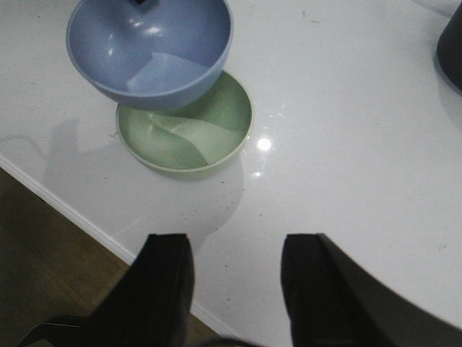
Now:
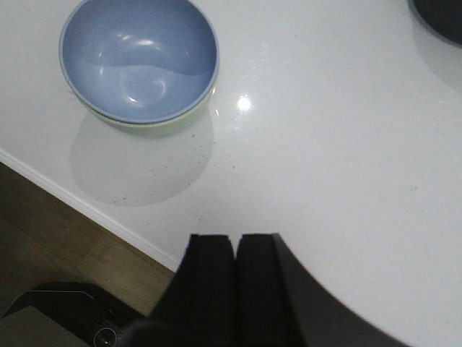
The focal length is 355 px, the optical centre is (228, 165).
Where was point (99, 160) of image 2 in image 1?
[134, 202]
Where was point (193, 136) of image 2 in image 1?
[222, 183]
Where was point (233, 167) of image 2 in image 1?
[260, 215]
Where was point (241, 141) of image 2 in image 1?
[268, 190]
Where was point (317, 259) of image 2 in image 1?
hidden
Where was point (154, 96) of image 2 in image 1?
[189, 144]
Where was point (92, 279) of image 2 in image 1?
hidden
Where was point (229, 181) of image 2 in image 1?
[256, 229]
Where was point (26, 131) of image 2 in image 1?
[69, 171]
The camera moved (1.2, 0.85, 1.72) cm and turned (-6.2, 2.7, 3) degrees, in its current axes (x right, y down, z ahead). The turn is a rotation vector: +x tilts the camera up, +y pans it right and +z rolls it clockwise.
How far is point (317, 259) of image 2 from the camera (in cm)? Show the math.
In image 1: hidden, so can't triangulate
Depth by eye: about 31.9 cm
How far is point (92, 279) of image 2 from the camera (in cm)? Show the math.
In image 1: hidden, so can't triangulate
Depth by eye: about 104.1 cm
